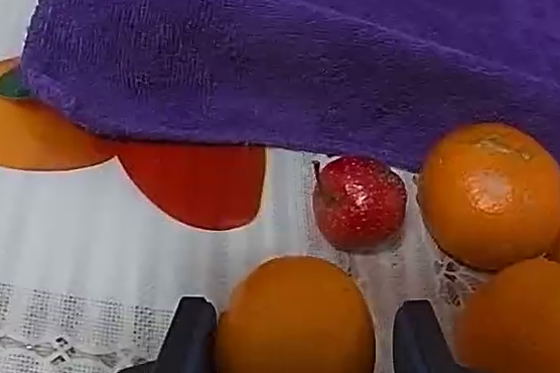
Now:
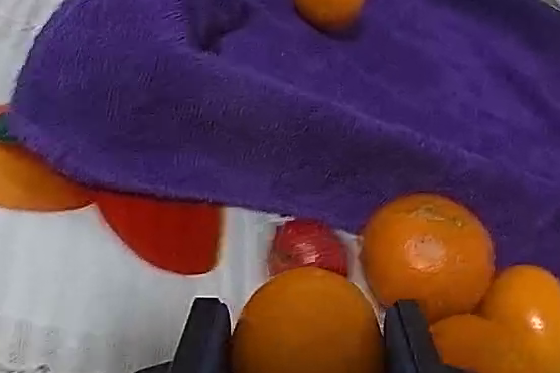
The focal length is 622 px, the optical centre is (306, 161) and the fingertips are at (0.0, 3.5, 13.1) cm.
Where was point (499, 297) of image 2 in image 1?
out of view
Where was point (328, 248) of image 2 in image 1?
[379, 188]
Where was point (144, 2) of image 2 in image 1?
out of view
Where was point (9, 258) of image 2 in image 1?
[24, 223]
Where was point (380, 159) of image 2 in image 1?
[435, 86]
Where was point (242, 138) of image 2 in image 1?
[279, 72]
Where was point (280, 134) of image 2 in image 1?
[322, 64]
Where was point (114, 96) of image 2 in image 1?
[132, 37]
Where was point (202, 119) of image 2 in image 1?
[233, 54]
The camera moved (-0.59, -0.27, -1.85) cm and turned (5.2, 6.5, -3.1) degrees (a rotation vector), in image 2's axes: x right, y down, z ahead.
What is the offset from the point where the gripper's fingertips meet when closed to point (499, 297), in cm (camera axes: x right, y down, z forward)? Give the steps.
In image 1: out of view, so can't triangulate
Depth by eye ≈ 18.6 cm
Right of the camera ≈ 6.1 cm
Down from the camera ≈ 4.3 cm
Offset = (right, down, depth) - fingertips = (6.1, 4.3, 18.6) - (0.0, 3.5, 13.1) = (6.1, 0.8, 5.5) cm
Is that point where the fingertips would close? no
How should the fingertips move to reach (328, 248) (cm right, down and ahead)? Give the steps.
In image 1: (379, 188)
Lens distortion: small
Corrected for the turn = (379, 188) rotated by (-5.2, -6.5, 3.1) degrees = (305, 247)
Shift in x = 305 - 328 = -23 px
Pixels from centre = 305 - 306 = -1 px
Depth = (focal length × move right - pixels from centre × move ahead) / shift = (622 × (-0.59) - (-1) × (-1.85)) / (-23) = (-366.98 - 1.85) / (-23) = -368.83 / (-23) = 16.0 cm
Right of the camera = (x - centre x) × depth / focal length = (328 - 306) × 16.0 / 622 = 0.6 cm
Down from the camera = (y - centre y) × depth / focal length = (248 - 161) × 16.0 / 622 = 2.2 cm
Offset = (right, down, depth) - fingertips = (0.6, 2.2, 16.0) - (0.0, 3.5, 13.1) = (0.6, -1.3, 2.9) cm
Is that point where the fingertips would close? no
